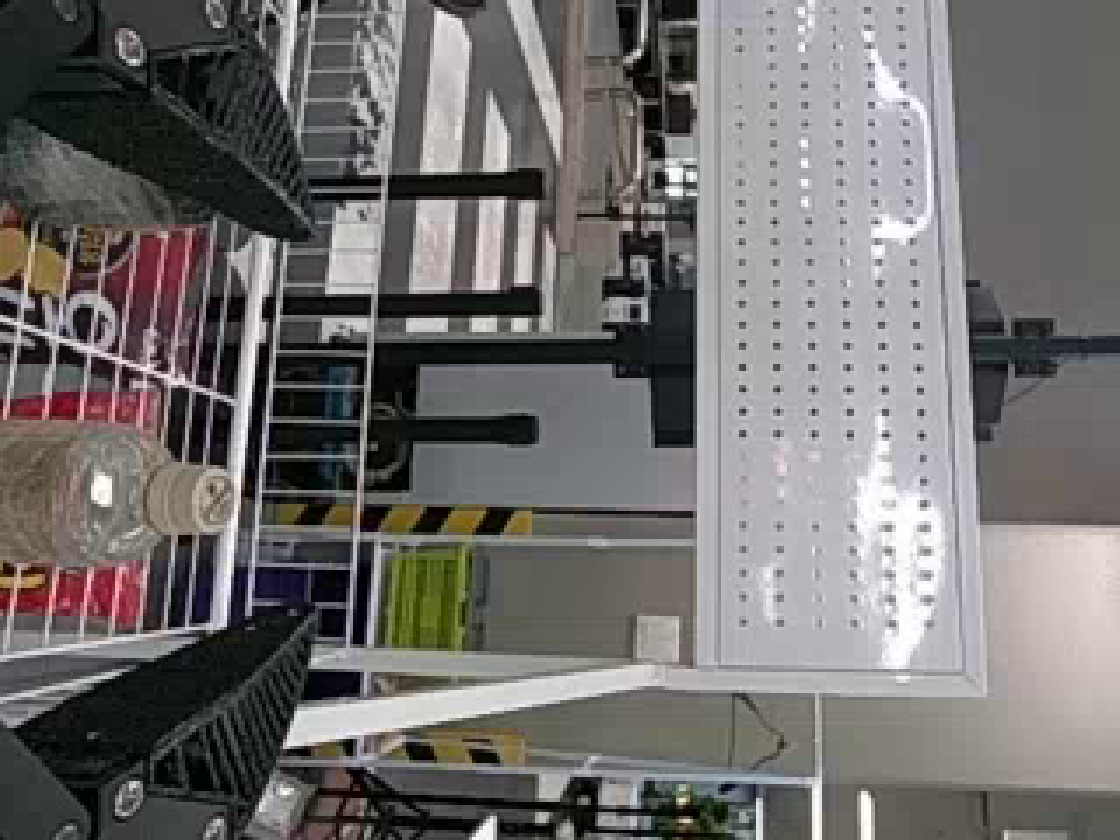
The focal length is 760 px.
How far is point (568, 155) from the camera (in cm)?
623.1
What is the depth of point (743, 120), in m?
0.578
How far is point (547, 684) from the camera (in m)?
0.432
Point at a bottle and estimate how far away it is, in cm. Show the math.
Pixel: (89, 491)
Edges: (108, 425), (108, 561)
Size in pixels = 561 - 425 = 136 px
True size ≈ 5.8 cm
Distance = focal length · true size / size in pixels = 760 · 5.8 / 136 = 32.4 cm
